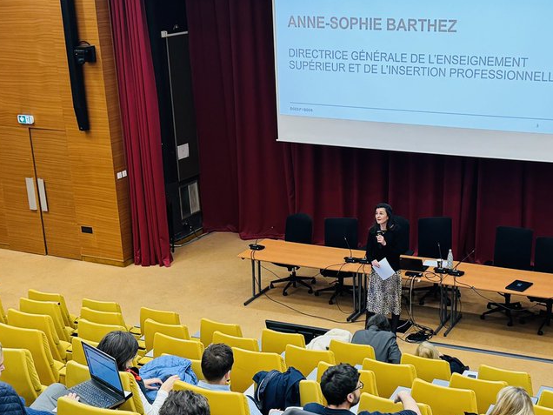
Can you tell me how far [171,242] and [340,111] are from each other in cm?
334

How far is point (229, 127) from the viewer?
12831mm

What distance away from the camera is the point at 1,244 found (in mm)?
12934

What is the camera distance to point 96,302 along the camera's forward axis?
8431 mm

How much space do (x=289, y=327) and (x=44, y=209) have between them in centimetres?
475

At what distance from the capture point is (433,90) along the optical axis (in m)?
10.1

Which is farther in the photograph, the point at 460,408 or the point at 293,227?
the point at 293,227

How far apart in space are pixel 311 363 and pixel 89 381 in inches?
70.0

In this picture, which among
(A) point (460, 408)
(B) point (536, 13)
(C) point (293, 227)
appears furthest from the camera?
(C) point (293, 227)

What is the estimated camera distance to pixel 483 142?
10084 millimetres

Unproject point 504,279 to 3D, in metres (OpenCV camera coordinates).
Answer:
(2.46, 0.77, 9.33)

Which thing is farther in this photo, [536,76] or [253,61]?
[253,61]

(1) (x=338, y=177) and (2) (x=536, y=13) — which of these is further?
(1) (x=338, y=177)

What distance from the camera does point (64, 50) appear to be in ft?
37.9

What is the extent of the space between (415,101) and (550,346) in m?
3.23

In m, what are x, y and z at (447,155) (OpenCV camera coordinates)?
(2.11, -0.64, 10.85)

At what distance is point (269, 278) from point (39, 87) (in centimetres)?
391

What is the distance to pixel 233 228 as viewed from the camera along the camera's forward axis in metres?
13.3

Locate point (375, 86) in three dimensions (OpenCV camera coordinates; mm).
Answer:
(1171, -1424, 10507)

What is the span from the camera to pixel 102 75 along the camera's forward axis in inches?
449

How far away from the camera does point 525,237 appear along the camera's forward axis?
389 inches

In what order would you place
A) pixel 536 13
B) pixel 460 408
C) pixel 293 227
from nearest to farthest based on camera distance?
pixel 460 408
pixel 536 13
pixel 293 227

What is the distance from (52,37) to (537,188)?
21.0ft
